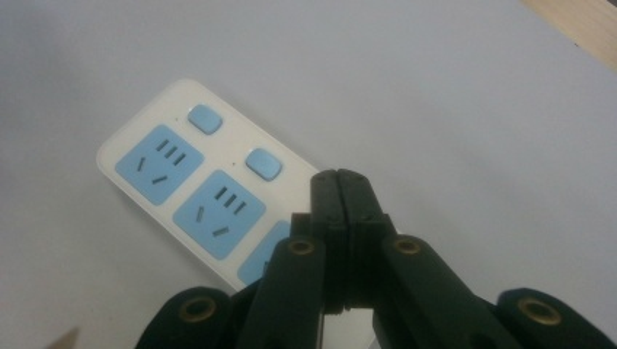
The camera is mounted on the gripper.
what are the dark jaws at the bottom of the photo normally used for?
gripping and picking things up
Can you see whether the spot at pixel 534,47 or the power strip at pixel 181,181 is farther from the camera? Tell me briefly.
The spot at pixel 534,47, it's more distant.
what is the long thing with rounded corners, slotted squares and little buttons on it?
it's a power strip.
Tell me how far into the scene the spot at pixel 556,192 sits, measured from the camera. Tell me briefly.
About 19.7 cm.
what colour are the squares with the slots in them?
they're light blue.
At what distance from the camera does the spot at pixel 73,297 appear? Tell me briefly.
That's 16.6 cm.
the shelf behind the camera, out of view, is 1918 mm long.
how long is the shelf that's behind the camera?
the shelf is 1918 mm long.
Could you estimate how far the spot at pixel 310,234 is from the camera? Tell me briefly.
The camera is 8.3 cm from the spot at pixel 310,234.
